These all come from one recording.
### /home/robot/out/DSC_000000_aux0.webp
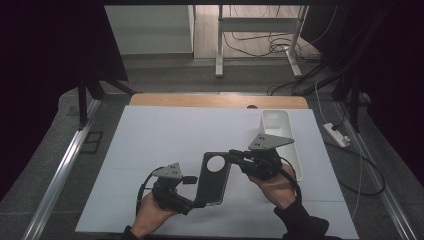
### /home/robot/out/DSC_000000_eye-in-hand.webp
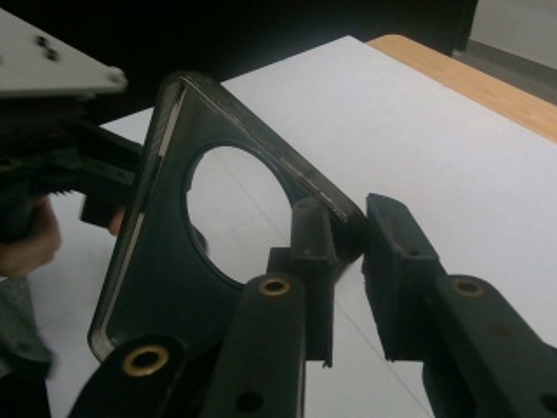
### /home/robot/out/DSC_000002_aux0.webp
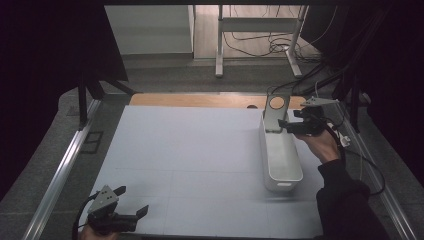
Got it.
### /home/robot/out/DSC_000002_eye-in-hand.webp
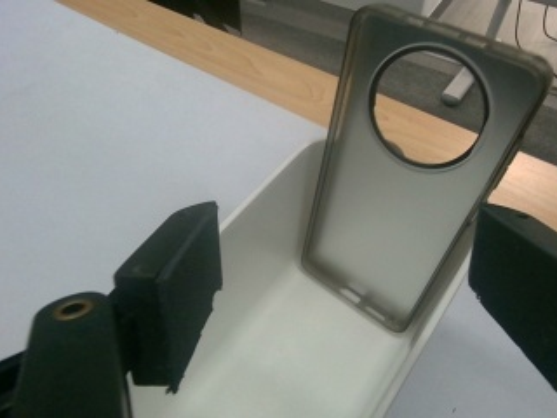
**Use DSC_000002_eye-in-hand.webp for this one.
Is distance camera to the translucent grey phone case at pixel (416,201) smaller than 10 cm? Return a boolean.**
False

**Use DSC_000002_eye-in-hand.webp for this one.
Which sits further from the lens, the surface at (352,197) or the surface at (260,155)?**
surface at (260,155)

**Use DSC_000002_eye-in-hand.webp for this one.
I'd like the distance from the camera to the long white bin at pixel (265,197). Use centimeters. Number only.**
18.7

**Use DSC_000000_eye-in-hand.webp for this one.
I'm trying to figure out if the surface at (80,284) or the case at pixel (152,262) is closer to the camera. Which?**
case at pixel (152,262)

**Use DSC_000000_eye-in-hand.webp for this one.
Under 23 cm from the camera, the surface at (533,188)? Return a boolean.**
False

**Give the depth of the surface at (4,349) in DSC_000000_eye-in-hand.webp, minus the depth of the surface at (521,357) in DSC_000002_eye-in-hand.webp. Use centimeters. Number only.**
-6.7

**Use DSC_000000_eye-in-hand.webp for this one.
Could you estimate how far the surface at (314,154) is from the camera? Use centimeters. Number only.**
41.0

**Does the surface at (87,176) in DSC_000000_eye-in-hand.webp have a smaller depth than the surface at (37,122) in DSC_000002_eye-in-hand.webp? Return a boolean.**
True

